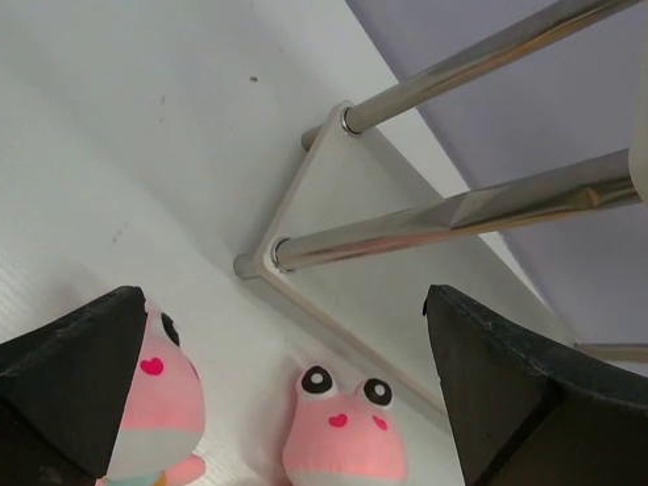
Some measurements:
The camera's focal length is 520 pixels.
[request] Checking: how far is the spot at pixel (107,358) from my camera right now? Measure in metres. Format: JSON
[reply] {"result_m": 0.121}
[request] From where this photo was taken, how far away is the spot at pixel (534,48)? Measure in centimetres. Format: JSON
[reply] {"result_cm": 35.8}
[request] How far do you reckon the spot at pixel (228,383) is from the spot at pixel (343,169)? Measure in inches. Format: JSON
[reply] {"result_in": 8.6}
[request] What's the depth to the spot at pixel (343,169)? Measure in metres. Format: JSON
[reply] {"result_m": 0.480}
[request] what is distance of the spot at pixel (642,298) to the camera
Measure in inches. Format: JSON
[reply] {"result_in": 28.1}
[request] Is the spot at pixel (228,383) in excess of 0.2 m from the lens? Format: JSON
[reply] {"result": true}
